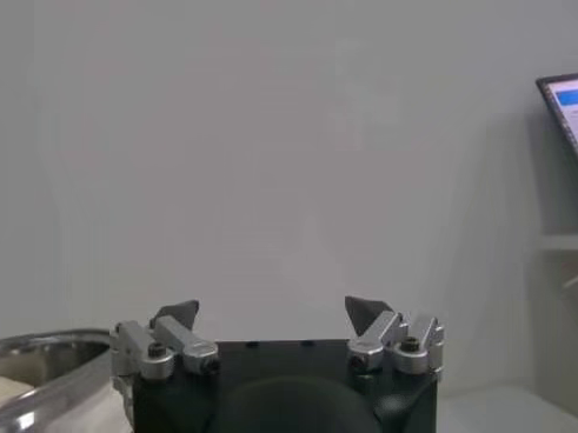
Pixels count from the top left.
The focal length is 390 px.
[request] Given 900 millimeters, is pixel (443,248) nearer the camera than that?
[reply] Yep
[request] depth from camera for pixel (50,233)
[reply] 56.7 centimeters
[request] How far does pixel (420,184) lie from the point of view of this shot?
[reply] 61.1 centimeters
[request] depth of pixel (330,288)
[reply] 59.0 centimeters
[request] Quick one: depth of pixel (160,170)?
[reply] 58.5 centimeters
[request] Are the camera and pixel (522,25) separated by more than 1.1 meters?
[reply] Nope
